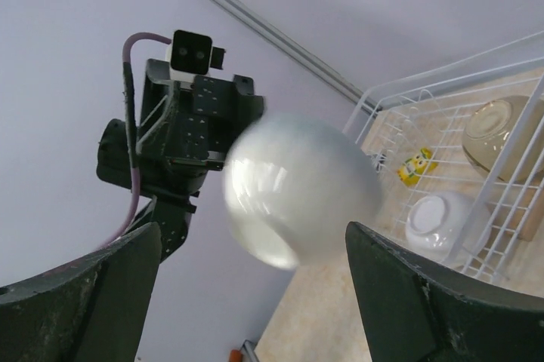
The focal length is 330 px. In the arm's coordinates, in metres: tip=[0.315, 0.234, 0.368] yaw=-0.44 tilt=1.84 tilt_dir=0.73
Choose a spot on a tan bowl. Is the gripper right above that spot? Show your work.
Tan bowl: at (494, 118)
Going straight down, the gripper lands: below the picture
Offset right in the picture ~ 0.172 m
Offset up in the picture ~ 0.276 m
Picture right, in the arm's axes = (cos(yaw), sin(yaw)) = (cos(-0.44), sin(-0.44)) = (0.905, -0.426)
Picture up, in the arm's axes = (-sin(yaw), cos(yaw)) = (0.426, 0.905)
Move = offset right * picture right + offset up * picture up = 0.172 * (0.905, -0.426) + 0.276 * (0.426, 0.905) = (0.273, 0.177) m
Goal = tip + move = (0.315, 0.234) + (0.273, 0.177) = (0.588, 0.411) m
Length of the move = sqrt(0.273**2 + 0.177**2) = 0.325 m
Lined up (within 0.02 m)? 0.325 >= 0.02, so no
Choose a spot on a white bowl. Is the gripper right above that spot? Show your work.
White bowl: at (437, 218)
Going straight down, the gripper lands: below the picture
Offset right in the picture ~ 0.033 m
Offset up in the picture ~ 0.240 m
Picture right, in the arm's axes = (cos(yaw), sin(yaw)) = (cos(-0.44), sin(-0.44)) = (0.905, -0.426)
Picture up, in the arm's axes = (-sin(yaw), cos(yaw)) = (0.426, 0.905)
Move = offset right * picture right + offset up * picture up = 0.033 * (0.905, -0.426) + 0.240 * (0.426, 0.905) = (0.132, 0.203) m
Goal = tip + move = (0.315, 0.234) + (0.132, 0.203) = (0.447, 0.437) m
Length of the move = sqrt(0.132**2 + 0.203**2) = 0.242 m
Lined up (within 0.02 m)? 0.242 >= 0.02, so no
